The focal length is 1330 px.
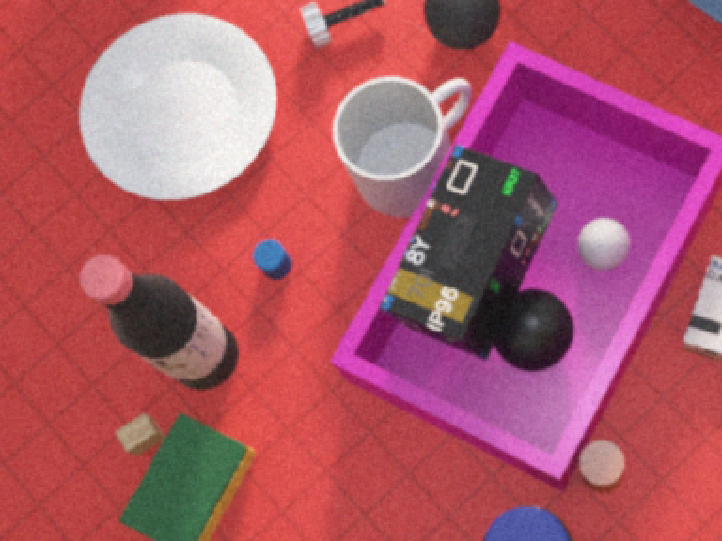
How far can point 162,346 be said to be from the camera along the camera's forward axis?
0.993 metres

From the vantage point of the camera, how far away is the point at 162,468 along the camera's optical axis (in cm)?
107.8

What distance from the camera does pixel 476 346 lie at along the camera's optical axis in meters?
0.995

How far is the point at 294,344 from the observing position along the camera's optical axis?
1.122 meters

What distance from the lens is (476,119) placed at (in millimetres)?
1071

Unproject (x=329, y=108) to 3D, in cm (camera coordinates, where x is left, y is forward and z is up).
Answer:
(2.6, 118.0, 14.2)

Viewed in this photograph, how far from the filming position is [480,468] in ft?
3.488

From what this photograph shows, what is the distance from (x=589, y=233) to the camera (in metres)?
1.060

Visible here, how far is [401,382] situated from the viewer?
101.9 centimetres

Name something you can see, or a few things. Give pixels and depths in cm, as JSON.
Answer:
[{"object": "ball", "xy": [604, 245], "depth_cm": 105.3}, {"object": "mug", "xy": [395, 139], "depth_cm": 115.6}]

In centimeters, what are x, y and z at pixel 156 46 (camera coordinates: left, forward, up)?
(17.8, 121.4, 19.8)
